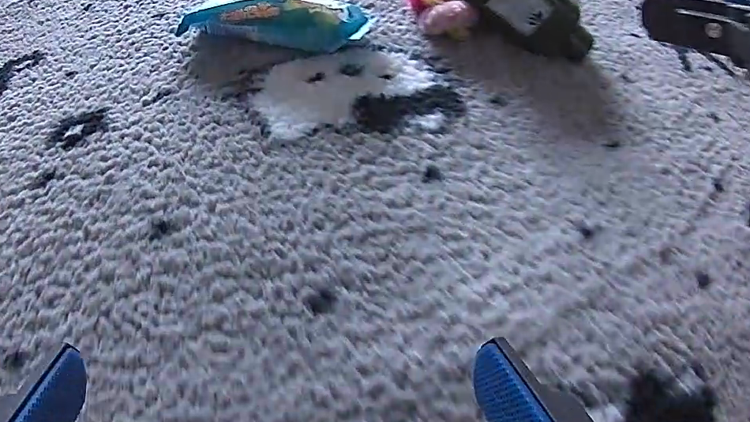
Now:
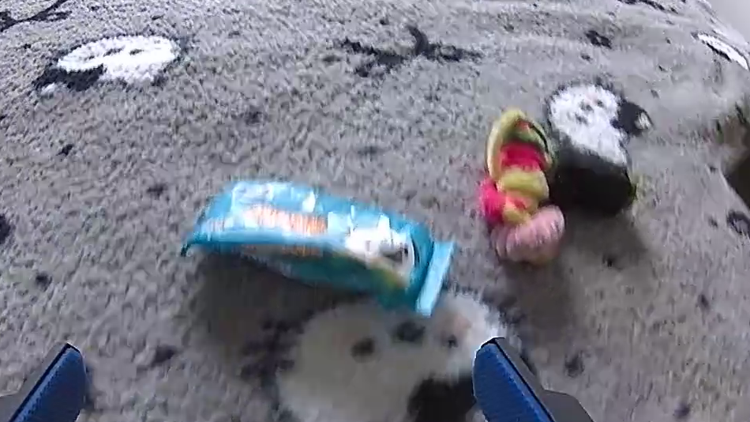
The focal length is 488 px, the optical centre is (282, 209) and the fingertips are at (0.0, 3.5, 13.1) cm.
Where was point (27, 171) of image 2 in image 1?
[55, 25]
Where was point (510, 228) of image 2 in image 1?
[430, 9]
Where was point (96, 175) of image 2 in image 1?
[112, 14]
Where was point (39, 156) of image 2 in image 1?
[64, 15]
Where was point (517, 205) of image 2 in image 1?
out of view
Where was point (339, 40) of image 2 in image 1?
out of view
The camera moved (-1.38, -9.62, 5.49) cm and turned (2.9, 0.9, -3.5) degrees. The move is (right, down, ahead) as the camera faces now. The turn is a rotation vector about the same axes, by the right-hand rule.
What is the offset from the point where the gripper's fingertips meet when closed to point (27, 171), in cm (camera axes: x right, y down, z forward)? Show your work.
Match in image 1: (55, 25)
Lens distortion: too large to triangulate
Depth by eye: about 22.5 cm
Right of the camera: about -13.1 cm
Down from the camera: about -1.9 cm
From the fingertips = (right, down, depth) - fingertips = (-13.1, -1.9, 22.5) - (0.0, 3.5, 13.1) = (-13.1, -5.4, 9.4) cm
Is that point where the fingertips would close? no
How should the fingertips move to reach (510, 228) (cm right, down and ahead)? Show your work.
Match in image 1: (430, 9)
Lens distortion: too large to triangulate
Depth by eye: about 18.6 cm
Right of the camera: about 9.4 cm
Down from the camera: about 0.8 cm
From the fingertips = (right, down, depth) - fingertips = (9.4, 0.8, 18.6) - (0.0, 3.5, 13.1) = (9.4, -2.7, 5.5) cm
Is that point where the fingertips would close? no
